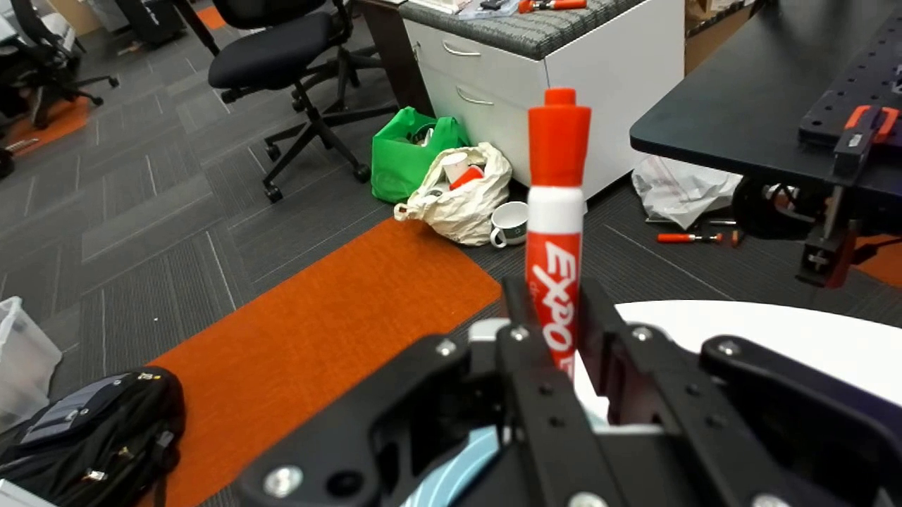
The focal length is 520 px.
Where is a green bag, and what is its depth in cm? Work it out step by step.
Pixel: (394, 166)
Edge pixels: (370, 182), (446, 117)
Size in the image = √((446 − 370)² + (182 − 117)²) = 100 px
Actual size ≈ 33.9 cm
Depth = focal length × actual size / size in the image = 520 × 33.9 / 100 = 176.3 cm
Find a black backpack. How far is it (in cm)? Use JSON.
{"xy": [113, 436], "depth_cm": 111.4}
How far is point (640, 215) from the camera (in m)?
1.402
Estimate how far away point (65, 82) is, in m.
3.540
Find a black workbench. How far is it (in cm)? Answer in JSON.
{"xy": [711, 127], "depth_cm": 48.3}
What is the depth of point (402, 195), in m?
1.688
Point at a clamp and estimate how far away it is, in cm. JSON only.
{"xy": [849, 151], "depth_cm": 34.9}
